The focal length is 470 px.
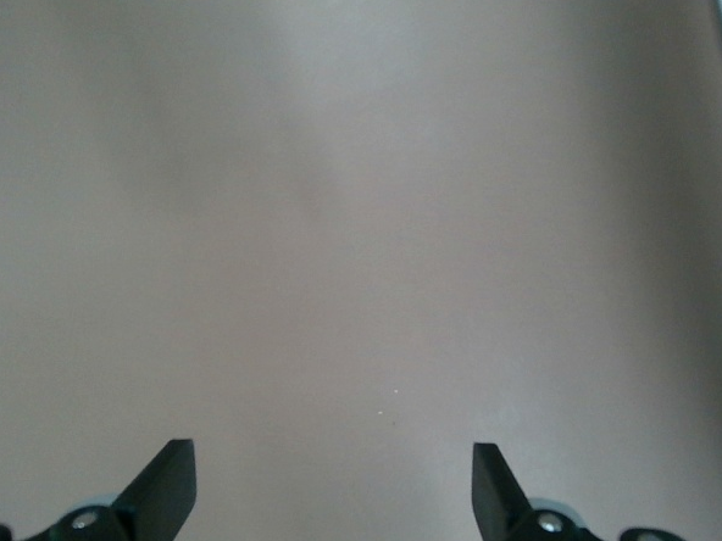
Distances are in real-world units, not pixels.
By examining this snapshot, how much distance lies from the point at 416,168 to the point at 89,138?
277 mm

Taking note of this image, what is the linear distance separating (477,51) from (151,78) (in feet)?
0.893

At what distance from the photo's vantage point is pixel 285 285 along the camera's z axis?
403 mm

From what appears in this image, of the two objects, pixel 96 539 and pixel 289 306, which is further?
pixel 289 306

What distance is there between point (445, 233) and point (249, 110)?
194 mm

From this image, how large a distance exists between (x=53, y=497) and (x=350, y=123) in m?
0.420

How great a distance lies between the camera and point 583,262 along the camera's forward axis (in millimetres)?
395

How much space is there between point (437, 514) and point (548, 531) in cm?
34.9

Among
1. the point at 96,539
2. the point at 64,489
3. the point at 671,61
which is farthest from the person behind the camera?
the point at 64,489

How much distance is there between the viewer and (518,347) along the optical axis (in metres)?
0.400

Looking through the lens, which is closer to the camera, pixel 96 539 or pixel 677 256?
pixel 96 539

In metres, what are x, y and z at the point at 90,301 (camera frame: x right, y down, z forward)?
(-0.233, 0.027, 0.409)

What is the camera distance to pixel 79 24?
1.307 feet

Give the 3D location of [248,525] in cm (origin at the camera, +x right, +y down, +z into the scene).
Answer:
(-10.0, 22.7, 41.3)

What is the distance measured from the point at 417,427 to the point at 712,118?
0.358m

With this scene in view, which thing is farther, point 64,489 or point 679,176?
point 64,489

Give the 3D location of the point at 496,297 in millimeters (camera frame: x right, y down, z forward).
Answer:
(116, 23, 399)

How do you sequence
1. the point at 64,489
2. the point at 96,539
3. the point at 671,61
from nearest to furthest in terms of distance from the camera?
the point at 96,539 → the point at 671,61 → the point at 64,489

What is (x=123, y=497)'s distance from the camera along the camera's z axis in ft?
0.379

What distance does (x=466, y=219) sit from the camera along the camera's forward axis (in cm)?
39.7

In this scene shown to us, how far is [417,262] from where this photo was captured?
15.73 inches

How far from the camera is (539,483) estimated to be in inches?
15.93

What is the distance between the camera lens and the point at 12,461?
41.6 cm
